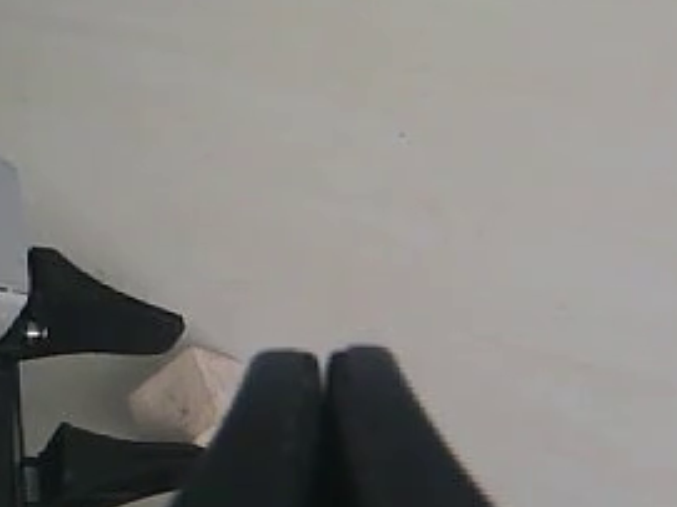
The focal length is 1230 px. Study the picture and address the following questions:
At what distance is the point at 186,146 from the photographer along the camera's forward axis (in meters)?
0.65

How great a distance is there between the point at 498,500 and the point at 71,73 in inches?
14.76

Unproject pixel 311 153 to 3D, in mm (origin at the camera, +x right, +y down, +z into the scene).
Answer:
(-13, -49, 601)

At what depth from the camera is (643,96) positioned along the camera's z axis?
51.0 centimetres

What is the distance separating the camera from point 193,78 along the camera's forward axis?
663mm

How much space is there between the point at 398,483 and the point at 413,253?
0.46m

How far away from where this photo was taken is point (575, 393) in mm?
490

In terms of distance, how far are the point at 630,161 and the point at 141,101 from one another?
0.29 meters

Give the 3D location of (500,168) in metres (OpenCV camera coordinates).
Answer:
(0.071, -0.037, 0.538)

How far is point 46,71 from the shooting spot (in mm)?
736

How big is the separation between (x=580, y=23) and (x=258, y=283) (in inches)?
7.63

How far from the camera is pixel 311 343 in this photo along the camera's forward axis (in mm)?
567

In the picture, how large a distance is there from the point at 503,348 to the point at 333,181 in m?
0.13

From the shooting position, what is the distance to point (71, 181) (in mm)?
693

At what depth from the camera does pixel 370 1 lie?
23.94 inches

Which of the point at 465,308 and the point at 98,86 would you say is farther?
the point at 98,86

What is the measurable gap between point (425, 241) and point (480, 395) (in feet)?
0.24

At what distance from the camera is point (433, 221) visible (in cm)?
54.9

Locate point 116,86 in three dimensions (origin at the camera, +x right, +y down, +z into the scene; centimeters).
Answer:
(-12.7, -9.5, 69.6)
